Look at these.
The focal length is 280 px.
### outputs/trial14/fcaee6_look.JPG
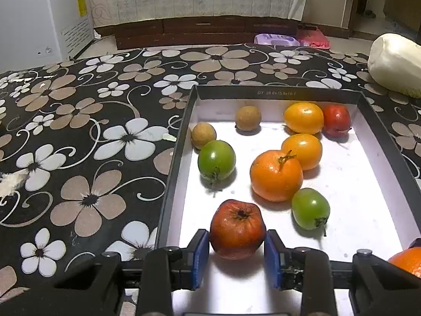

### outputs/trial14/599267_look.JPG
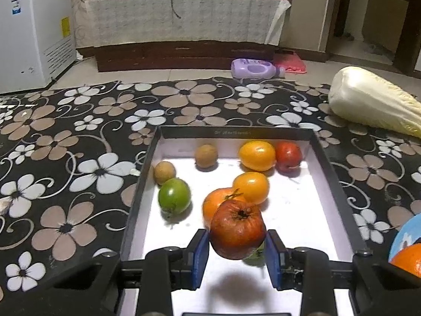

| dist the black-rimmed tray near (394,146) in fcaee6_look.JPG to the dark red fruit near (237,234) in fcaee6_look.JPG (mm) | 154 |
